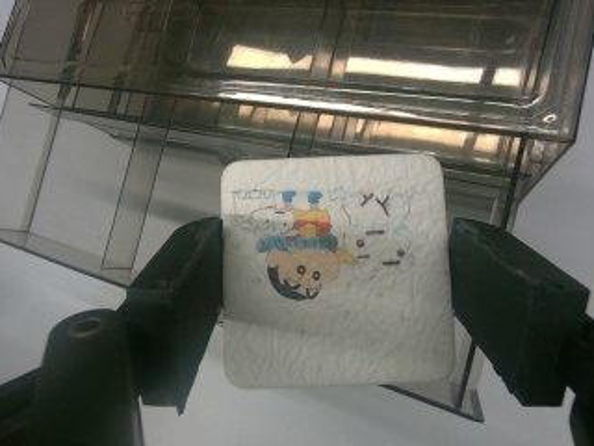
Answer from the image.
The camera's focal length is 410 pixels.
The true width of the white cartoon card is 4.8 centimeters.
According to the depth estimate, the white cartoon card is 8.5 centimeters from the camera.
